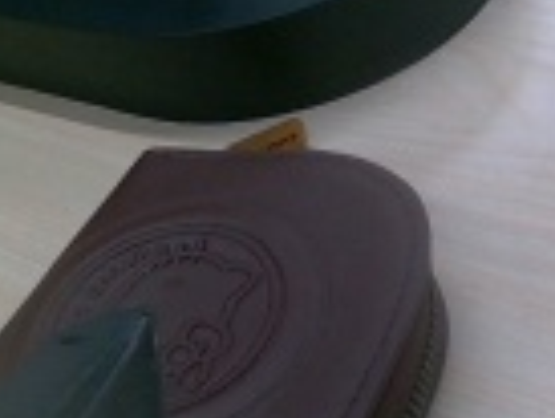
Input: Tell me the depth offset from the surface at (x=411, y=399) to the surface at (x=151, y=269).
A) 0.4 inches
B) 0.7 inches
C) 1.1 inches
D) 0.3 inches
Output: C) 1.1 inches
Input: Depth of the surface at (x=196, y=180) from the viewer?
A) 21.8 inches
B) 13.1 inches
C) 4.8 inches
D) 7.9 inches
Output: D) 7.9 inches
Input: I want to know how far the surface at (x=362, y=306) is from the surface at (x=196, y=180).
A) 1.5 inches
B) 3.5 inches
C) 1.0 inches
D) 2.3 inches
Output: D) 2.3 inches
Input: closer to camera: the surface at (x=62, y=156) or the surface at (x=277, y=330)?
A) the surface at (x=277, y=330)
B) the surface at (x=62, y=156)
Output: A) the surface at (x=277, y=330)
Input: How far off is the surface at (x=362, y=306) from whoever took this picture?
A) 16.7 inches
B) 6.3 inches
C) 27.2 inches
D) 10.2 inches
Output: B) 6.3 inches
